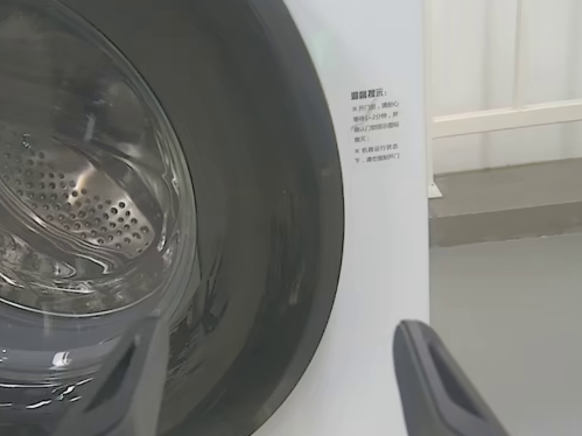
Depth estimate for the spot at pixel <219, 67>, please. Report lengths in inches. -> 12.7 in.
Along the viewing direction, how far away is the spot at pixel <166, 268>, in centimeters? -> 43.4 cm.
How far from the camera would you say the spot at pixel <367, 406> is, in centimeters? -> 45.0 cm.
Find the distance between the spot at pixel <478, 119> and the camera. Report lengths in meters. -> 1.300 m.
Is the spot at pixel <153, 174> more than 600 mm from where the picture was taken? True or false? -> False.
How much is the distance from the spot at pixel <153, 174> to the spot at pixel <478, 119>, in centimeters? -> 103.4 cm.
